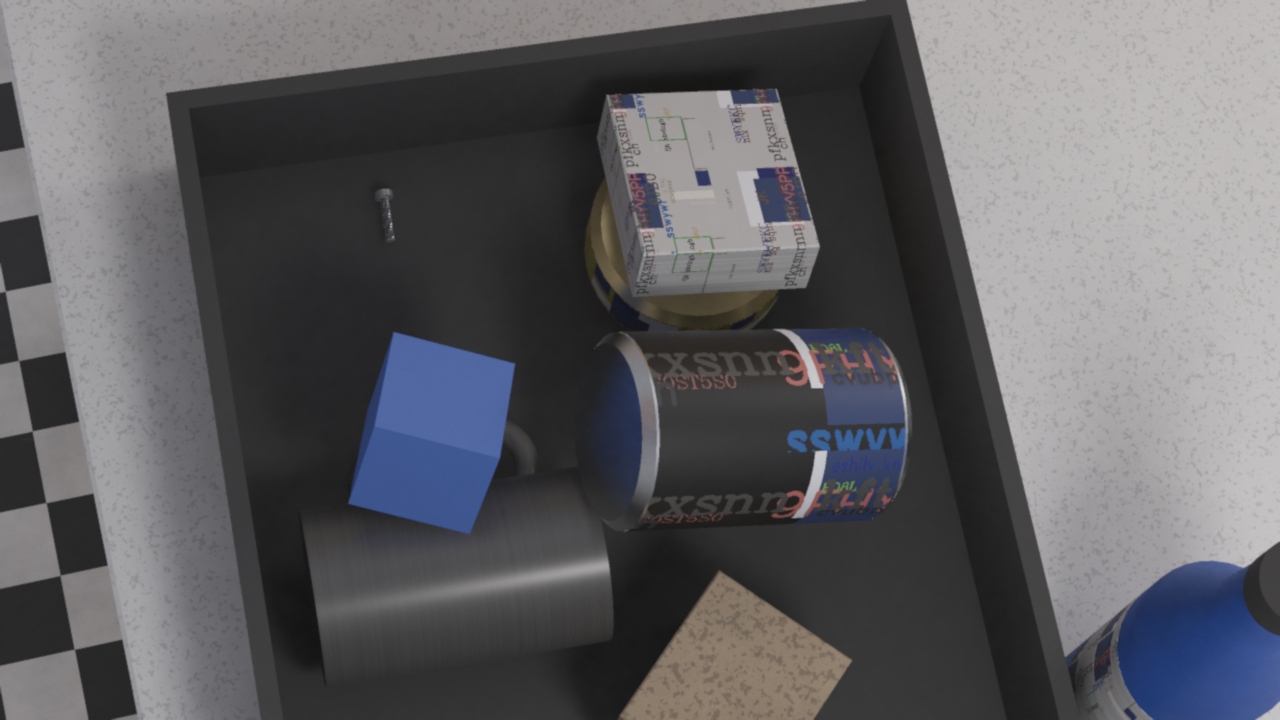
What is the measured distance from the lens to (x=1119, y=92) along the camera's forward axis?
1.19 meters

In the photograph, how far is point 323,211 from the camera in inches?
44.55

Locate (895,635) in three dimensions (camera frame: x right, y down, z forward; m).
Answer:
(0.103, 0.111, 1.101)

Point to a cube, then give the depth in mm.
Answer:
(432,433), 990 mm

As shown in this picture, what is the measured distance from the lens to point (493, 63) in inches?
42.60

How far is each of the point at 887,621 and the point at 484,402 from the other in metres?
0.20

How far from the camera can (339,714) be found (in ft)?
3.50

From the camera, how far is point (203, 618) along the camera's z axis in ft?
3.53

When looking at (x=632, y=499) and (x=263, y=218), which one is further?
(x=263, y=218)

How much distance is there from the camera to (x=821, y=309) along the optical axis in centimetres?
114.1

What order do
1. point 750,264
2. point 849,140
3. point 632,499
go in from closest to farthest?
point 632,499 < point 750,264 < point 849,140

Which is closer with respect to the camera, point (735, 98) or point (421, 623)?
point (421, 623)

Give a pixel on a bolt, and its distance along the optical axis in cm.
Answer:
[385, 211], 112.9 cm

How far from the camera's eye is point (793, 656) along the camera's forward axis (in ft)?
3.34

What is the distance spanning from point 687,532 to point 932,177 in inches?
6.83

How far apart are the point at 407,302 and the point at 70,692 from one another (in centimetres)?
81.4

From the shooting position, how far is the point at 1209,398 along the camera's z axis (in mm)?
1150

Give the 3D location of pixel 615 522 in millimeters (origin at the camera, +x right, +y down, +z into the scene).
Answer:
(-9, 60, 1006)
